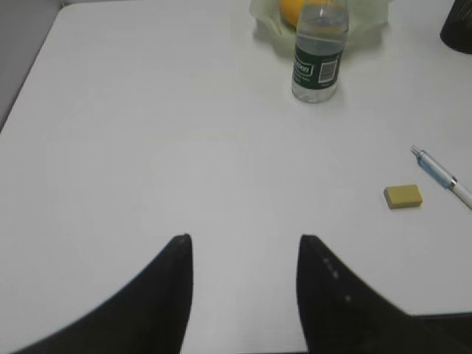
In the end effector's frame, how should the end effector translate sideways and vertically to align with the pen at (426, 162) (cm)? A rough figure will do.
21 right; 7 down

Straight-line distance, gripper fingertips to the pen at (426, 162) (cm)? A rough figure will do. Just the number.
36

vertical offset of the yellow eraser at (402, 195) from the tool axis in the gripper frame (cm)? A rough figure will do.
9 down

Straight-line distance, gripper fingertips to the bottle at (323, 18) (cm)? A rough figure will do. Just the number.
35

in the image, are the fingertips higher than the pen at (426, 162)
no

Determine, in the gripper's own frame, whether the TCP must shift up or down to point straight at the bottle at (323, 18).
up

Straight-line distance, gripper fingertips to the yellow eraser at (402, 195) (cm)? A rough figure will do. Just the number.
31

